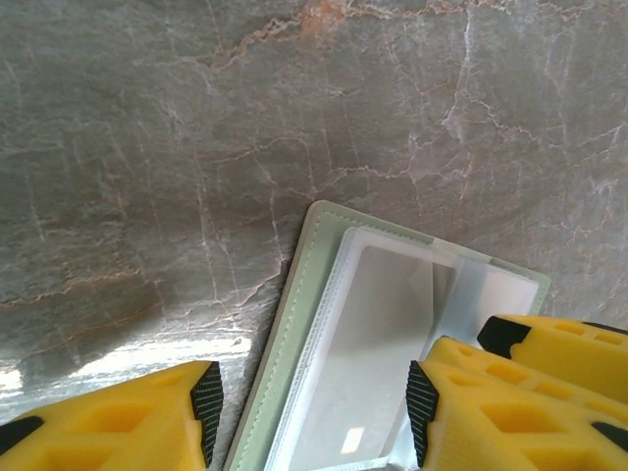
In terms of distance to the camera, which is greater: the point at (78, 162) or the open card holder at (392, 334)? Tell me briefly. Probably the open card holder at (392, 334).
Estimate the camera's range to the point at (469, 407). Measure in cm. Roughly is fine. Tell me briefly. About 7 centimeters from the camera.
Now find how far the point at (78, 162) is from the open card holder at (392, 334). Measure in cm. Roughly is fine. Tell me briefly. 12 centimeters or so.
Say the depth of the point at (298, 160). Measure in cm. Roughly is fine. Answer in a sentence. I'd estimate 12 centimeters.
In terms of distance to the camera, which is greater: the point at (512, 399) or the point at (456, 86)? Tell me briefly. Farther: the point at (456, 86)
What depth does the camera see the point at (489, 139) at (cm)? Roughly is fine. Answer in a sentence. I'd say 16 centimeters.
